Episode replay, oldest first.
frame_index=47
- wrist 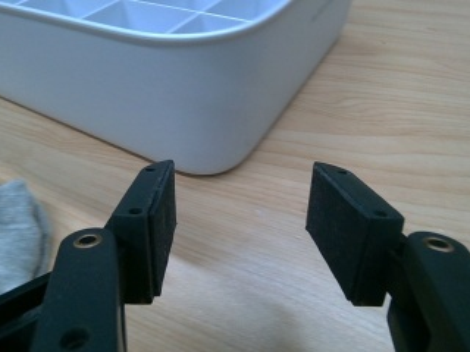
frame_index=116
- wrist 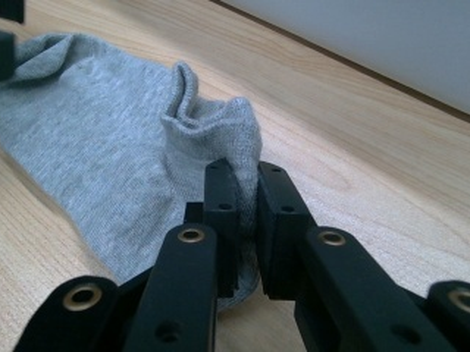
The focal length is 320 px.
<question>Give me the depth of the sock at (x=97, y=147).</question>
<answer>It's 131 millimetres away.</answer>
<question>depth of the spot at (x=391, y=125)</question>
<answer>The depth is 139 millimetres.</answer>
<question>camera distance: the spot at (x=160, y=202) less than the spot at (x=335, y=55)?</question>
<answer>yep</answer>
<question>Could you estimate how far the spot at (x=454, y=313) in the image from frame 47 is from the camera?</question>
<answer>Close to 52 millimetres.</answer>
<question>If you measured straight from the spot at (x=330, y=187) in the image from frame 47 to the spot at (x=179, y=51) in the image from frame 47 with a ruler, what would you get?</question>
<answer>Straight line: 71 millimetres.</answer>
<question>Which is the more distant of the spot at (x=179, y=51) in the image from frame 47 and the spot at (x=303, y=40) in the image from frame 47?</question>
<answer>It's the spot at (x=303, y=40) in the image from frame 47.</answer>
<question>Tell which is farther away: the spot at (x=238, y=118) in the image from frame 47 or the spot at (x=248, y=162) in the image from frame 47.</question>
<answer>The farther one is the spot at (x=248, y=162) in the image from frame 47.</answer>
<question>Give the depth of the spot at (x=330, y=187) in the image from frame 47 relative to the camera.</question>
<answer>Around 87 millimetres.</answer>
